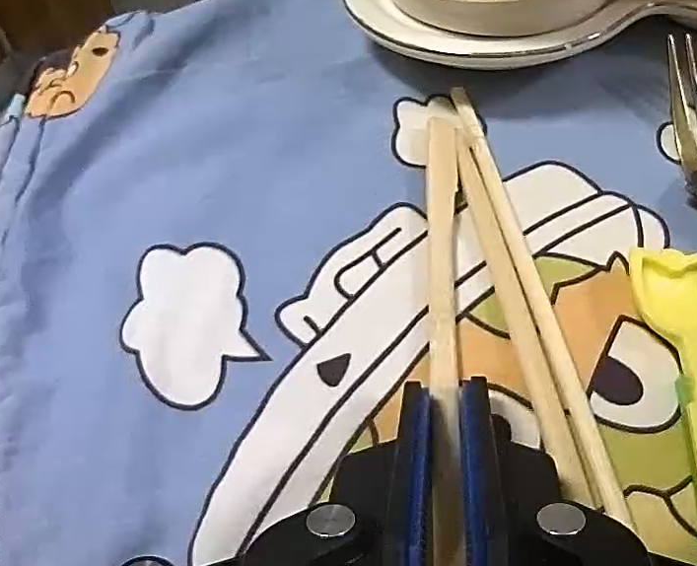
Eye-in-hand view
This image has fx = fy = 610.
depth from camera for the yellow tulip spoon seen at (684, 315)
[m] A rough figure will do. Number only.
0.13

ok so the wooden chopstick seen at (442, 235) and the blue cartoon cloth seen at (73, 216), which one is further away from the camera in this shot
blue cartoon cloth

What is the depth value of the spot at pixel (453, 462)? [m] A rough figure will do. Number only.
0.12

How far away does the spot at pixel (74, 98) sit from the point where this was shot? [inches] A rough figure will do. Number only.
8

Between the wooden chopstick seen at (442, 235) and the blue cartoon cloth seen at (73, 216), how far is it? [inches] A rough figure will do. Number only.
4

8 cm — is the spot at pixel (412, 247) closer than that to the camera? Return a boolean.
False

